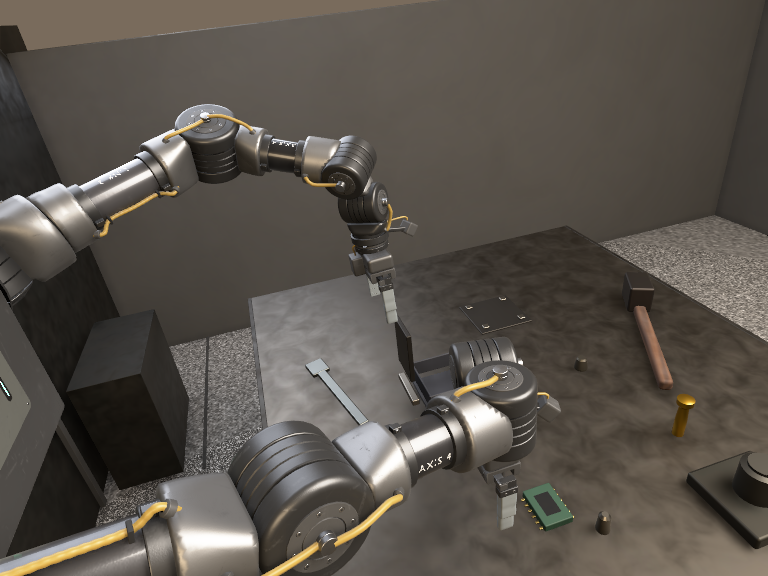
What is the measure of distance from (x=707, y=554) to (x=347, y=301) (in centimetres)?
99.4

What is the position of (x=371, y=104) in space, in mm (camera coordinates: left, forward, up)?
(62, 2490, 911)

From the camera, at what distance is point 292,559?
0.364 metres

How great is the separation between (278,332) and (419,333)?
1.256ft

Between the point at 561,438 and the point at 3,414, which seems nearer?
the point at 3,414

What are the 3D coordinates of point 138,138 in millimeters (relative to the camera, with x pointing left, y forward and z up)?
(1108, 2265, 675)

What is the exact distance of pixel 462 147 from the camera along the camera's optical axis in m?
2.730

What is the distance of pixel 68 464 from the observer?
1716 millimetres

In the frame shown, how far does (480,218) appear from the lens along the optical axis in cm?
296.6

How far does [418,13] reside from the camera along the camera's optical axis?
2.362 meters

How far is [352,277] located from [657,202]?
2.607m

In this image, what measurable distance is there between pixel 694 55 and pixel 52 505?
12.145 feet

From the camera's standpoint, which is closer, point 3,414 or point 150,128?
point 3,414

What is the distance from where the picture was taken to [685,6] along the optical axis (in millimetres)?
2729

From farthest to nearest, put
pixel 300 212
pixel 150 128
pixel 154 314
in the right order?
1. pixel 300 212
2. pixel 150 128
3. pixel 154 314

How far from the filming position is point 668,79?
2.903 metres

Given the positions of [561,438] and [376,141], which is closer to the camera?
[561,438]

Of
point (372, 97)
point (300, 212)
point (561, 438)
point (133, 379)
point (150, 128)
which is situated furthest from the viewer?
point (300, 212)

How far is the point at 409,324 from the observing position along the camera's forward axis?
1.324m

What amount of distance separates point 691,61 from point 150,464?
3.462 metres

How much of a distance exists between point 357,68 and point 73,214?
6.481ft

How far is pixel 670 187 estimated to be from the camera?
326.9 centimetres

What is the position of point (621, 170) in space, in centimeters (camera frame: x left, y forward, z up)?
(-146.7, 309.8, 72.6)
